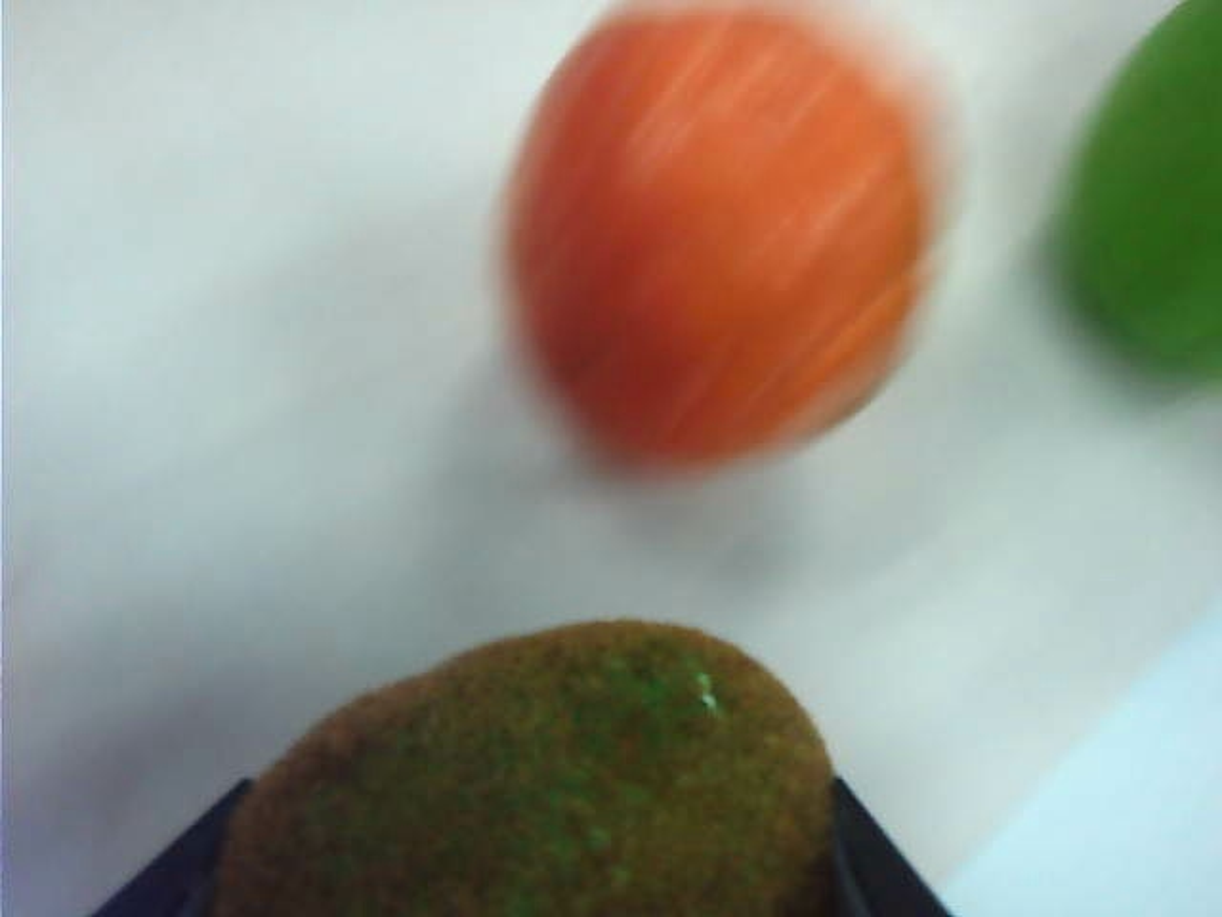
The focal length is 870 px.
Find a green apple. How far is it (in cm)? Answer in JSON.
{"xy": [1158, 211], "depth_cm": 15.7}
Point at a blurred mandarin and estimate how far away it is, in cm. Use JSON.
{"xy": [722, 239], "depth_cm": 11.3}
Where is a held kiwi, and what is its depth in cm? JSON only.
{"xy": [537, 793], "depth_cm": 8.4}
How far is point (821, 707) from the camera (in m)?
0.167
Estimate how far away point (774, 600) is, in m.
0.173
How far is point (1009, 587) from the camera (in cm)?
18.0
